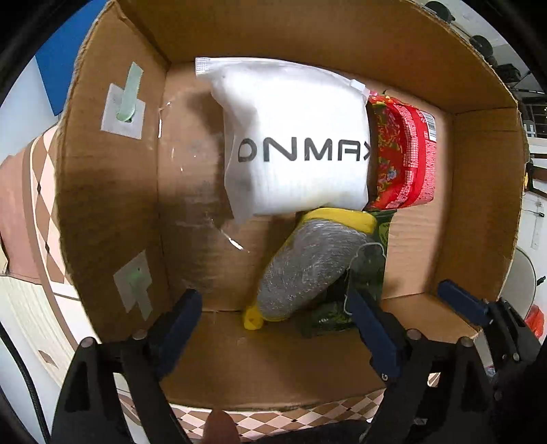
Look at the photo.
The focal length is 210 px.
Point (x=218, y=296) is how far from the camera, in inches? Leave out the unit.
7.2
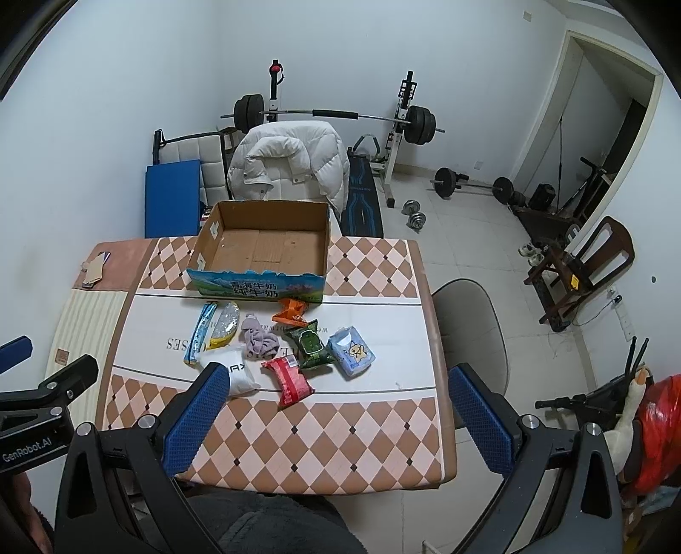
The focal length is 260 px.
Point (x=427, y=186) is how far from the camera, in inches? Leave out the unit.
89.7
